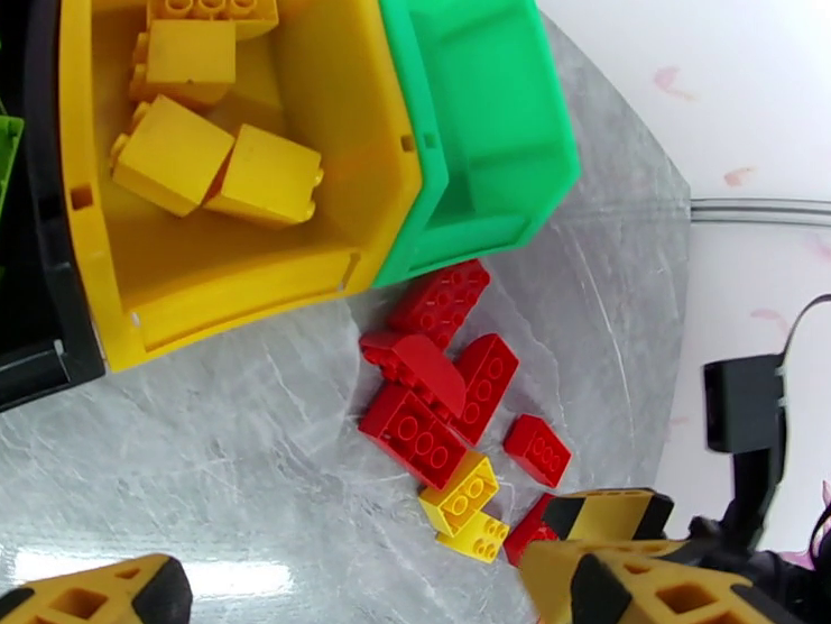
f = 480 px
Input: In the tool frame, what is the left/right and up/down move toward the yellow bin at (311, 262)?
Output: left by 30mm; up by 32mm
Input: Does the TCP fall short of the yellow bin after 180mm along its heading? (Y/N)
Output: N
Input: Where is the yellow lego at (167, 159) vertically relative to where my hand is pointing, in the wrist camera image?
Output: up by 78mm
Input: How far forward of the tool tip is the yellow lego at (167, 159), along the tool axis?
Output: approximately 107mm
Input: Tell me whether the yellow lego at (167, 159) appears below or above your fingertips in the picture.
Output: above
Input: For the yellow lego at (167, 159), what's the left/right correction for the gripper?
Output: left by 81mm
